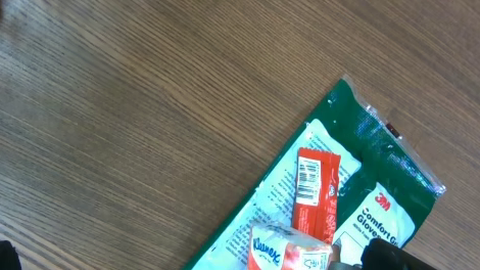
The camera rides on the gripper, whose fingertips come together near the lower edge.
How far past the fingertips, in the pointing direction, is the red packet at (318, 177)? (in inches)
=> About 5.1 inches.
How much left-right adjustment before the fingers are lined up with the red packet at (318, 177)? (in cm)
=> Right 8.9 centimeters.
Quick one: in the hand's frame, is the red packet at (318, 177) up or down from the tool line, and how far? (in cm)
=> Down 5.3 centimeters.
